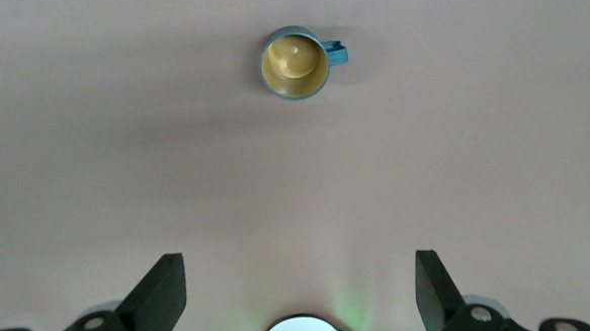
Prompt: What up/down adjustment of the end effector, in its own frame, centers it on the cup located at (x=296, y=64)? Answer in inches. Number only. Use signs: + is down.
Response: -3.4

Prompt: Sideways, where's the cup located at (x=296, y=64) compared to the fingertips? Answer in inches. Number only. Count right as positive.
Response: -1.1

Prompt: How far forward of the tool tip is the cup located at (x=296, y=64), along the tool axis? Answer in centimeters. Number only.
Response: 38.1

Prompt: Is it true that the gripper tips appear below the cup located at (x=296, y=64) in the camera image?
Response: yes

